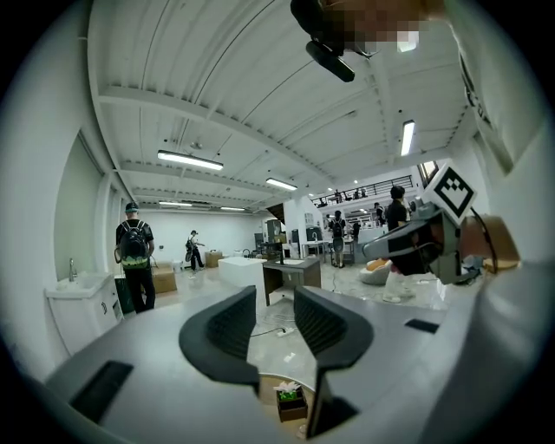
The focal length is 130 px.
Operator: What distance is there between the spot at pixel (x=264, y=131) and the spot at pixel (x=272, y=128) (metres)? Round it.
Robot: Approx. 0.16 metres.
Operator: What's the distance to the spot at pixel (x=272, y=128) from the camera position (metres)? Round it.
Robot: Approx. 2.00 metres.
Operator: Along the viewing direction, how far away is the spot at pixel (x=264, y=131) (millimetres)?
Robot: Approx. 2042 millimetres.
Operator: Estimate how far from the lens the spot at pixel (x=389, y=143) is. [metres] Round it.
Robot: Approx. 2.19 metres.
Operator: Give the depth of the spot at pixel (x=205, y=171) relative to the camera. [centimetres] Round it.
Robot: Approx. 313 centimetres.
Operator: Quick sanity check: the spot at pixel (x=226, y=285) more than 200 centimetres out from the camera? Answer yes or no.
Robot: Yes.
